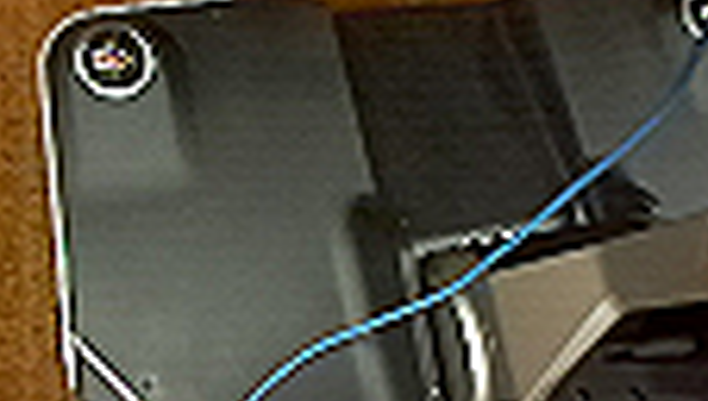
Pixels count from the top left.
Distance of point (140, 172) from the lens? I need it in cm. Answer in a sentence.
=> From the lens, point (140, 172) is about 40.9 centimetres away.
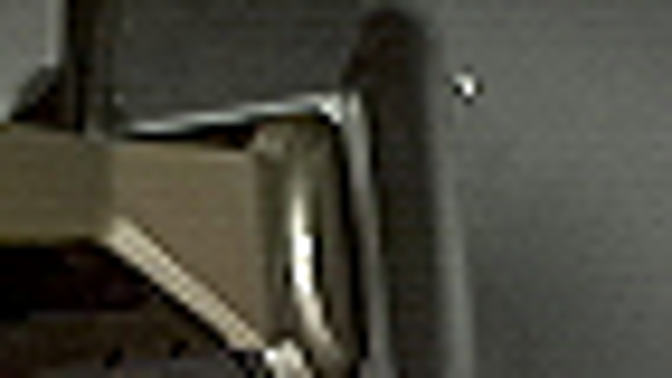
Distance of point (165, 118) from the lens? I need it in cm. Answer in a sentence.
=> From the lens, point (165, 118) is about 49.5 centimetres away.
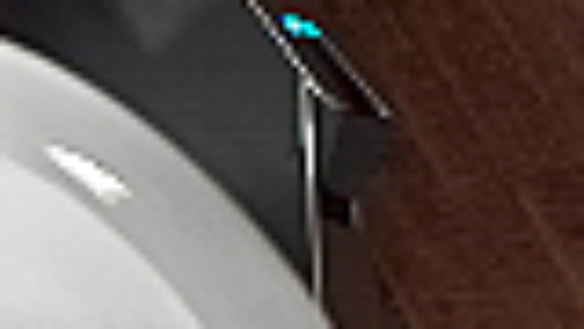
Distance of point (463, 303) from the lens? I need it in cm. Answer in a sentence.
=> From the lens, point (463, 303) is about 82.7 centimetres away.
